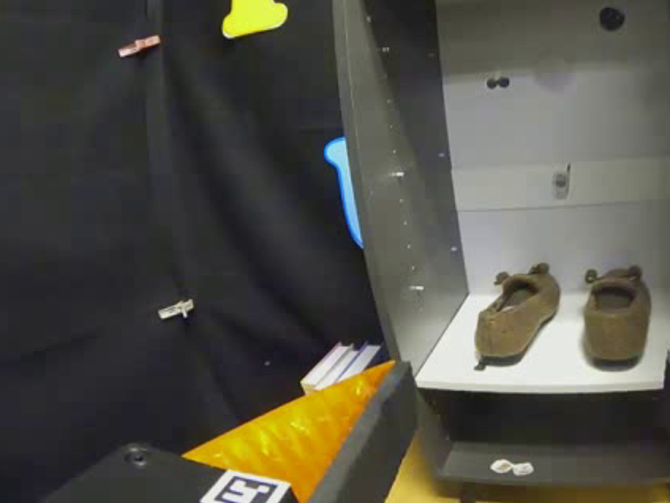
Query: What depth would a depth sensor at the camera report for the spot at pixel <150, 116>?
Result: Around 112.4 centimetres.
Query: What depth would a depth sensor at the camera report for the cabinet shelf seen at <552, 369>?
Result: Around 55.1 centimetres.
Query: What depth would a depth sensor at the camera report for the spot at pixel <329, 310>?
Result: Around 114.0 centimetres.
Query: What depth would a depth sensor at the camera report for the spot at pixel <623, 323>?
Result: Around 51.3 centimetres.
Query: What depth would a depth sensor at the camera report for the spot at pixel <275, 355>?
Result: Around 122.7 centimetres.
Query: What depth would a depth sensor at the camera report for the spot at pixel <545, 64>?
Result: Around 63.9 centimetres.
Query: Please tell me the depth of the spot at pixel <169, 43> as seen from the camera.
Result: Maybe 107.2 centimetres.
